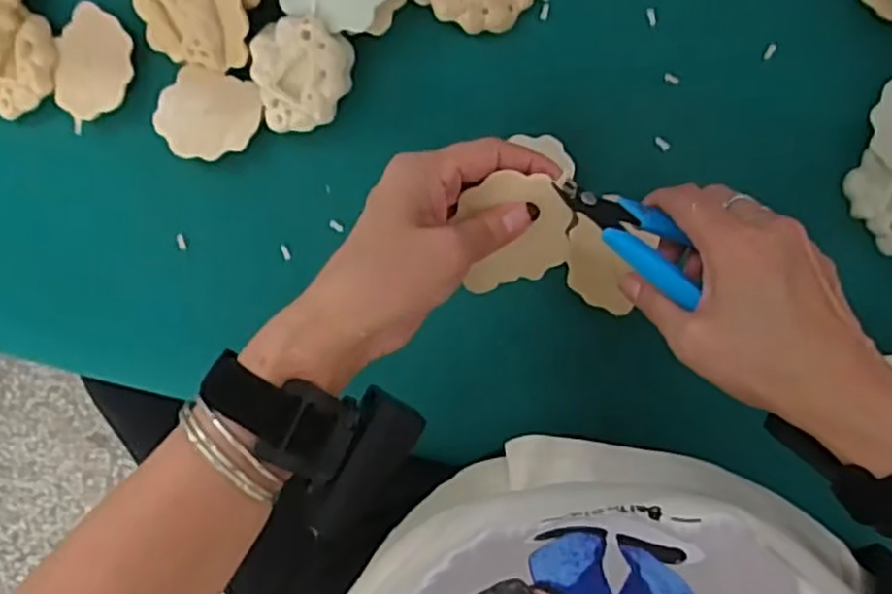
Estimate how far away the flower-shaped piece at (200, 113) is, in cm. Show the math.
Endpoints: (153, 114), (262, 114)
Actual size ≈ 6.7 cm
Size in pixels = 262 − 153 = 109 px
Focal length ≈ 740 px
Depth = focal length × actual size ÷ size in pixels = 740 × 6.7 ÷ 109 = 45.5 cm
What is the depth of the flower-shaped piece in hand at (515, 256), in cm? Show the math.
Endpoints: (495, 172), (494, 290)
Actual size ≈ 5.7 cm
Size in pixels = √((495 − 494)² + (290 − 172)²) = 118 px
Depth = focal length × actual size ÷ size in pixels = 740 × 5.7 ÷ 118 = 35.7 cm
